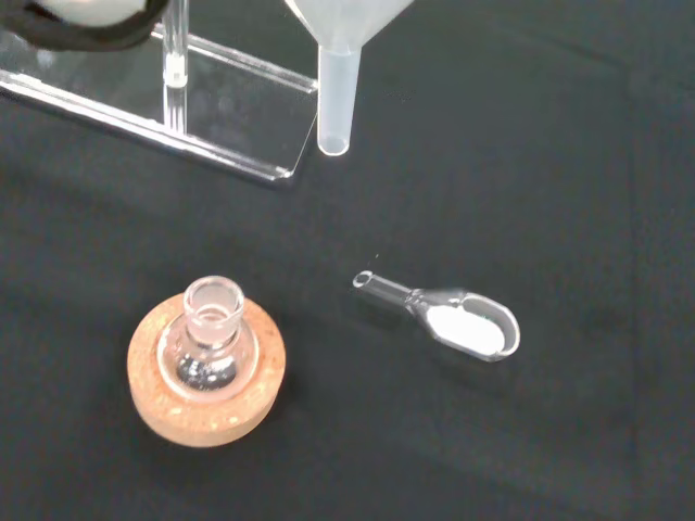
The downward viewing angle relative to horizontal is 56 deg.
